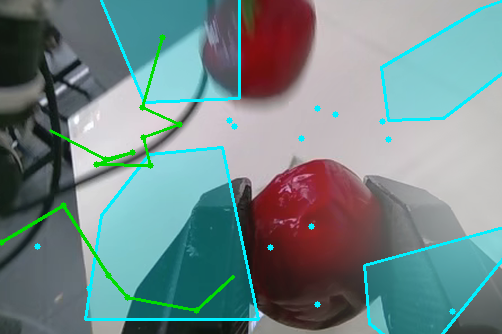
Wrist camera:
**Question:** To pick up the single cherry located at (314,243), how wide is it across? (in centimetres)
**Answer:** 2.5 cm

